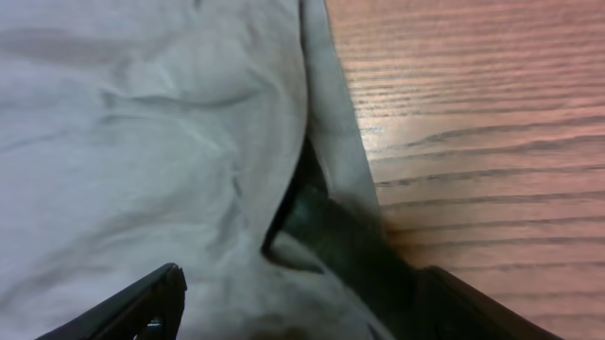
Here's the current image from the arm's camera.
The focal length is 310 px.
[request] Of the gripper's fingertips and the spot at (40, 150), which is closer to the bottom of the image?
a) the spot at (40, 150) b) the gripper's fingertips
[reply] b)
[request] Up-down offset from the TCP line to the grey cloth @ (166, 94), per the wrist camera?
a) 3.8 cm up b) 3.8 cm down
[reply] a)
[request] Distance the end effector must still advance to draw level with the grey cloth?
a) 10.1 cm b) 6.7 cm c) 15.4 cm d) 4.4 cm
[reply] a)
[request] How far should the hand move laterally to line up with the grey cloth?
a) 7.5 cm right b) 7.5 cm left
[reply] b)
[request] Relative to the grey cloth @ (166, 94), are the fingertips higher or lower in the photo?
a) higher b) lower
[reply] b)
